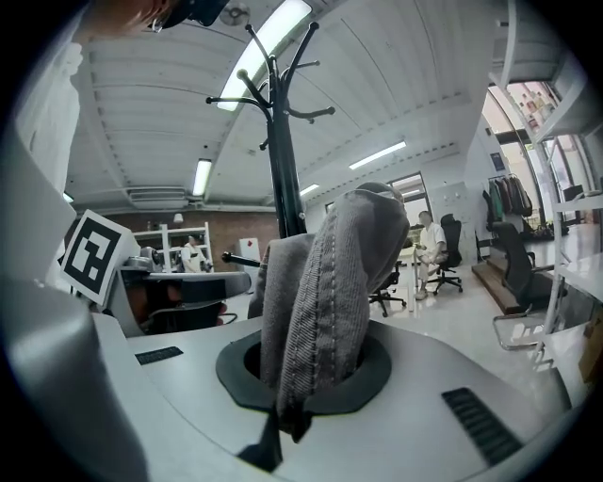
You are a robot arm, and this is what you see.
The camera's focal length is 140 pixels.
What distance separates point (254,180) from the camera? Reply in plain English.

Around 3.31 m.

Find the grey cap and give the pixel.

(330,281)

